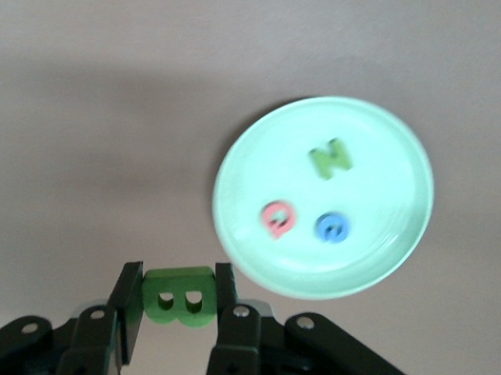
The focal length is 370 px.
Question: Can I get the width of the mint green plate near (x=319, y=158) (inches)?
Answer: 7.8 inches.

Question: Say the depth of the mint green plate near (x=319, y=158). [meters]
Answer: 0.349 meters.

